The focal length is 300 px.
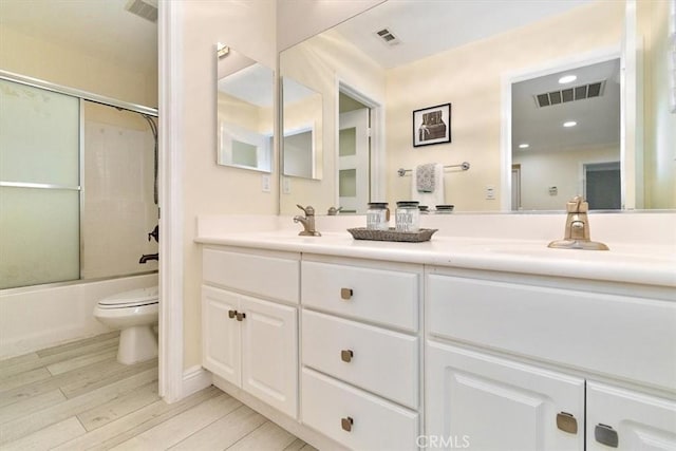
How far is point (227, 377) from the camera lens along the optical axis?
1.37 meters

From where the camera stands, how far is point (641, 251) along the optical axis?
85 centimetres

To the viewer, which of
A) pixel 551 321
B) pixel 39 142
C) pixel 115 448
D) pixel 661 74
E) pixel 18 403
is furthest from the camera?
pixel 39 142

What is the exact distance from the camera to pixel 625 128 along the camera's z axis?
1021 millimetres

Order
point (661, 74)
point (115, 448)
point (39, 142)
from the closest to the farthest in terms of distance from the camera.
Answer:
point (661, 74), point (115, 448), point (39, 142)

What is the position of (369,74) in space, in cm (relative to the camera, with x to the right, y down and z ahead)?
(17, -83, 164)

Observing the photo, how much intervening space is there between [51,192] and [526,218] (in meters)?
3.33

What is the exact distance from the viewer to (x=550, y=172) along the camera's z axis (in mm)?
1141

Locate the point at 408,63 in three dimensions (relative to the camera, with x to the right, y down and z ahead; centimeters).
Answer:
(35, -81, 149)

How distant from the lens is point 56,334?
209cm

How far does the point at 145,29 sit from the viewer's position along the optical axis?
2543mm

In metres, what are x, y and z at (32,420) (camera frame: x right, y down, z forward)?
(-1.32, 0.84, 1.28)

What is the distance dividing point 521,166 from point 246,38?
1.65m

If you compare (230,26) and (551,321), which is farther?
(230,26)

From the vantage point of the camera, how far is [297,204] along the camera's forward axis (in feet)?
6.27

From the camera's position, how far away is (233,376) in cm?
134

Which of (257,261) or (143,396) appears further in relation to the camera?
(143,396)

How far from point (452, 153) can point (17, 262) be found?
3154 mm

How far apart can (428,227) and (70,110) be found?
300 cm

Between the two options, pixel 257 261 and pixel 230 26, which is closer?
pixel 257 261

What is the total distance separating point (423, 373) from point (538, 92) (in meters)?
1.13

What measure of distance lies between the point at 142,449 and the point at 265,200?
1290 millimetres

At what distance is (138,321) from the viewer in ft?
5.98
